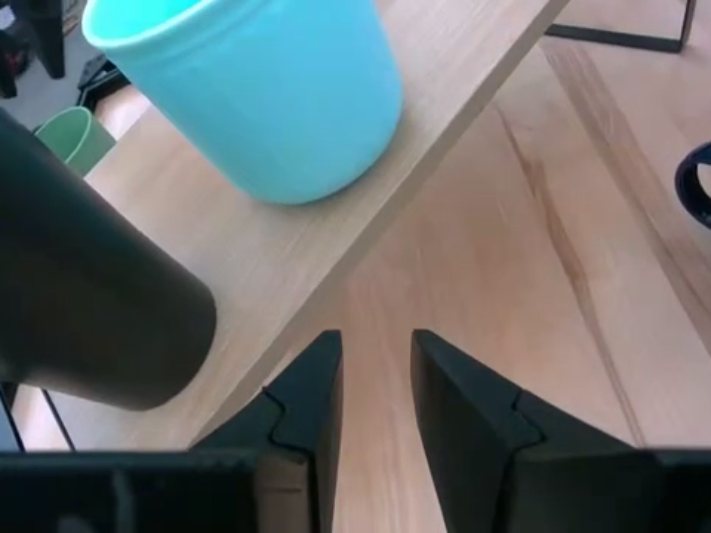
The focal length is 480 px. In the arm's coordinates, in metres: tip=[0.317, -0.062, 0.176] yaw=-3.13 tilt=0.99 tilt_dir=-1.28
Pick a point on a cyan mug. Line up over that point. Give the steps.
Cyan mug: pixel (265, 73)
Where the gripper would land: (492, 487)
Offset right in the image ≈ -0.019 m
Offset up in the image ≈ 0.077 m
Image right, in the arm's axes = (cos(yaw), sin(yaw)) = (cos(-3.13), sin(-3.13)) = (-1.000, -0.012)
Image up, in the arm's axes = (-sin(yaw), cos(yaw)) = (0.012, -1.000)
Move = offset right · image right + offset up · image up = -0.019 · (-1.000, -0.012) + 0.077 · (0.012, -1.000) = (0.020, -0.077) m
New position = tip + move = (0.317, -0.062) + (0.020, -0.077) = (0.337, -0.139) m
Length of the move = √(0.020² + (-0.077)²) = 0.080 m
Lined up before moving (within 0.02 m)? 0.080 ≥ 0.02, so no
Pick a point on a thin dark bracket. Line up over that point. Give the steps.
Thin dark bracket: pixel (624, 39)
Where the gripper would land: (492, 487)
Offset right in the image ≈ 0.151 m
Offset up in the image ≈ 0.292 m
Image right, in the arm's axes = (cos(yaw), sin(yaw)) = (cos(-3.13), sin(-3.13)) = (-1.000, -0.012)
Image up, in the arm's axes = (-sin(yaw), cos(yaw)) = (0.012, -1.000)
Move = offset right · image right + offset up · image up = 0.151 · (-1.000, -0.012) + 0.292 · (0.012, -1.000) = (-0.147, -0.294) m
New position = tip + move = (0.317, -0.062) + (-0.147, -0.294) = (0.170, -0.356) m
Length of the move = √((-0.147)² + (-0.294)²) = 0.329 m
Lined up before moving (within 0.02 m)? 0.329 ≥ 0.02, so no
